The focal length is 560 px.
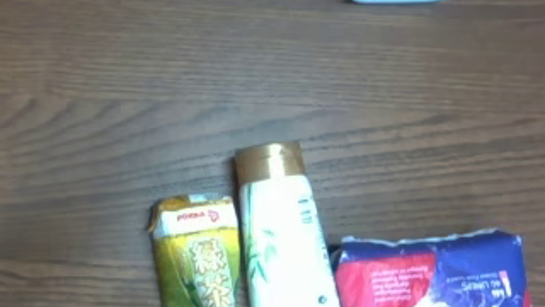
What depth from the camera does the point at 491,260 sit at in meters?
0.40

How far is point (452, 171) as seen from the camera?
469mm

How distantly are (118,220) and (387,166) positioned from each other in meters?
0.21

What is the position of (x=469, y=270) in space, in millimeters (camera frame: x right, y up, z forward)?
(129, -78, 394)

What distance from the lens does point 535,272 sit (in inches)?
18.55

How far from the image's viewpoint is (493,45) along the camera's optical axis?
19.60 inches

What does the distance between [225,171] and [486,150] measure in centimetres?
21.3

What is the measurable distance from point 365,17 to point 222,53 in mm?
124

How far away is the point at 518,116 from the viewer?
49.1 centimetres

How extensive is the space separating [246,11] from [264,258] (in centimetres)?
19.9

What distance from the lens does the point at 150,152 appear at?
16.26 inches

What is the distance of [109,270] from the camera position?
39.1cm

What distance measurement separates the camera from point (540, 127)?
1.623 feet

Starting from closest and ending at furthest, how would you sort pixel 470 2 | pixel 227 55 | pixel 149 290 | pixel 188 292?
pixel 188 292 → pixel 149 290 → pixel 227 55 → pixel 470 2

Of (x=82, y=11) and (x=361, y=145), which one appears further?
(x=361, y=145)

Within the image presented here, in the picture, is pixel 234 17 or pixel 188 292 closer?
pixel 188 292

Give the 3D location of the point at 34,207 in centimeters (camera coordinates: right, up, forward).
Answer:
(-17.5, -3.9, 38.5)

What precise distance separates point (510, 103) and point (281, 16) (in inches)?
7.91

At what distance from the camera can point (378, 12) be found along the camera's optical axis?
47.8cm

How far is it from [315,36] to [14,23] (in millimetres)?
240

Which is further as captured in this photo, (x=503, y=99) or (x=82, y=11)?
(x=503, y=99)

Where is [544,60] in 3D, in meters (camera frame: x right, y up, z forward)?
(0.223, 0.077, 0.506)

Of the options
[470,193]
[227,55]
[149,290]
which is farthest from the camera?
[470,193]
